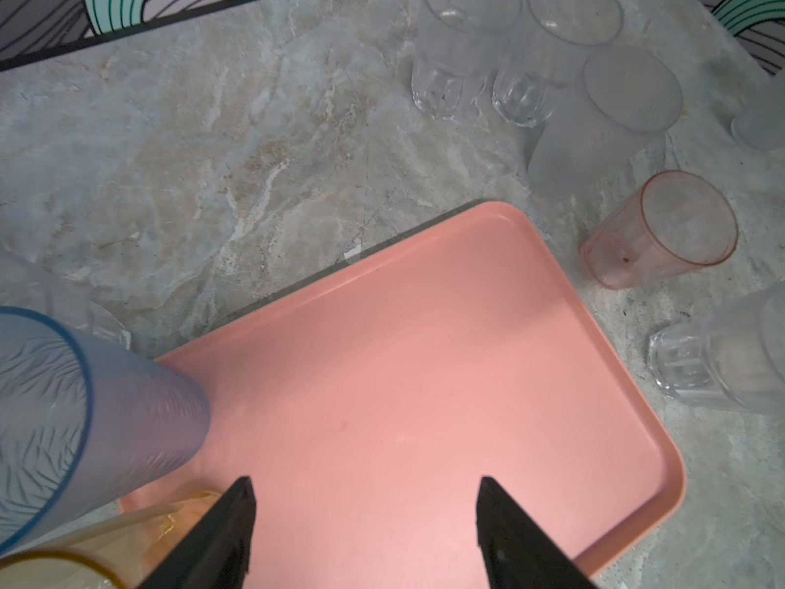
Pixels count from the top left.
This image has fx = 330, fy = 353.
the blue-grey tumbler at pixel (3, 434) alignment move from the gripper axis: Left: 0.171 m and down: 0.034 m
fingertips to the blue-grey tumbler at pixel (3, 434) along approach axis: 0.049 m
